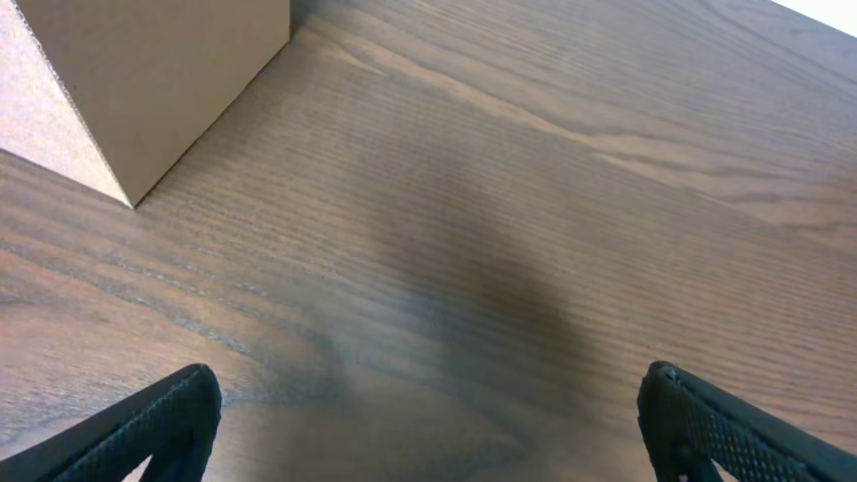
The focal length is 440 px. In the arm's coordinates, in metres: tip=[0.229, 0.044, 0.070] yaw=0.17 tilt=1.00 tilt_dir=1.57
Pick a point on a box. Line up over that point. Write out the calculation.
Box: pixel (126, 71)
Spot straight below the gripper: (370, 443)
Offset right in the image ≈ -0.102 m
Offset up in the image ≈ 0.109 m
Image right, in the arm's axes = (cos(yaw), sin(yaw)) = (cos(0.17), sin(0.17)) = (0.986, 0.169)
Image up, in the arm's axes = (-sin(yaw), cos(yaw)) = (-0.169, 0.986)
Move = offset right * image right + offset up * image up = -0.102 * (0.986, 0.169) + 0.109 * (-0.169, 0.986) = (-0.119, 0.090) m
Goal = tip + move = (0.229, 0.044) + (-0.119, 0.090) = (0.110, 0.134) m
Length of the move = sqrt((-0.119)^2 + 0.090^2) = 0.149 m
Lined up before the move (within 0.02 m)? 0.149 >= 0.02, so no
